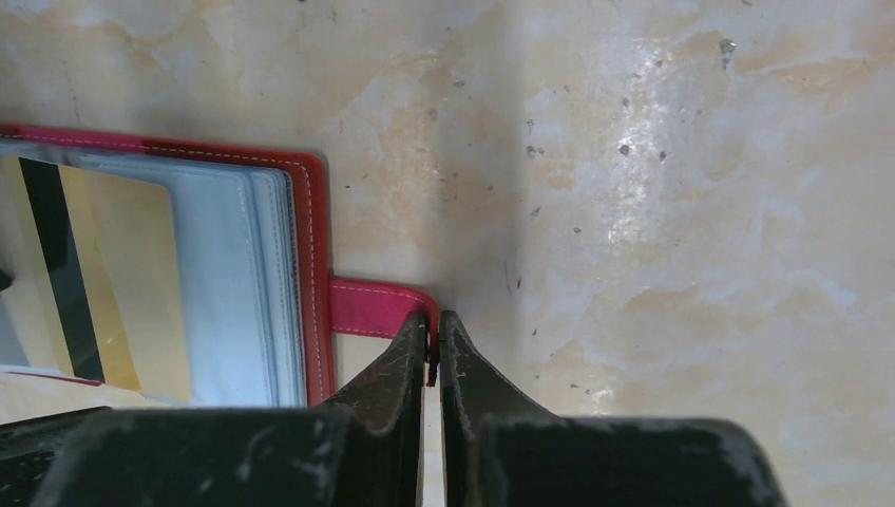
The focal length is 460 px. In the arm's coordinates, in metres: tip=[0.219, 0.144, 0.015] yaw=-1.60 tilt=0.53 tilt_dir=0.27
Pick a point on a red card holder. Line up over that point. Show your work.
Red card holder: at (353, 306)
Going straight down, the gripper lands at: (437, 314)
Gap right in the image ≈ -0.028 m
Gap up in the image ≈ 0.002 m
Image right, in the arm's axes = (cos(yaw), sin(yaw)) = (cos(-1.60), sin(-1.60)) = (-0.029, -1.000)
Image up, in the arm's axes = (-sin(yaw), cos(yaw)) = (1.000, -0.029)
Move = gap right * image right + gap up * image up = -0.028 * (-0.029, -1.000) + 0.002 * (1.000, -0.029) = (0.003, 0.028) m
New position = tip + move = (0.219, 0.144) + (0.003, 0.028) = (0.222, 0.172) m
Length of the move = sqrt(0.003^2 + 0.028^2) = 0.028 m
Lined up before the move (within 0.02 m)? 0.028 >= 0.02, so no
